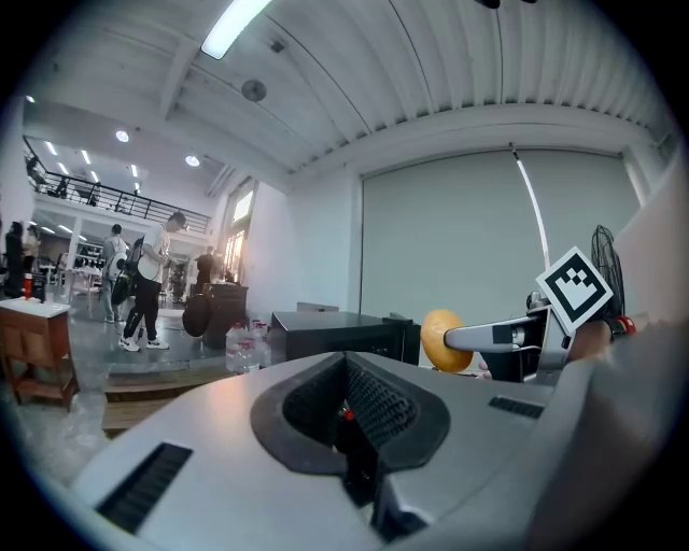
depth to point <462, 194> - 4.6 ft
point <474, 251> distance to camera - 4.3 ft
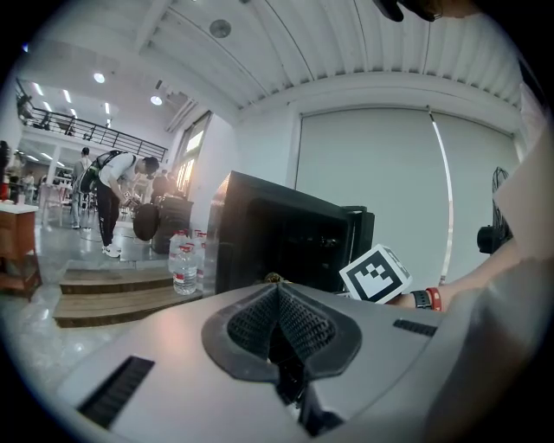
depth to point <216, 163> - 7.9 ft
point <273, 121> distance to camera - 5.9 ft
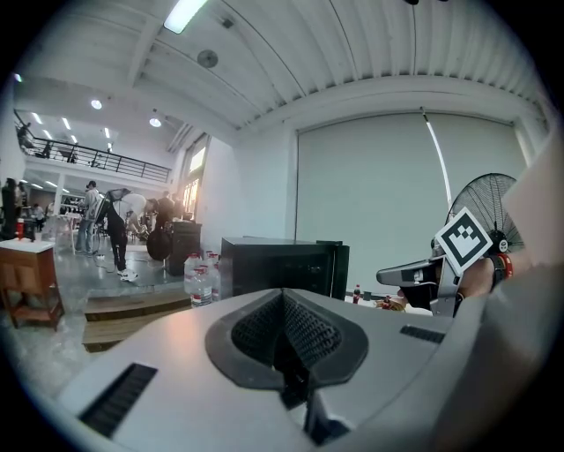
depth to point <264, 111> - 6.3 ft
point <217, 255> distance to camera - 6.4 ft
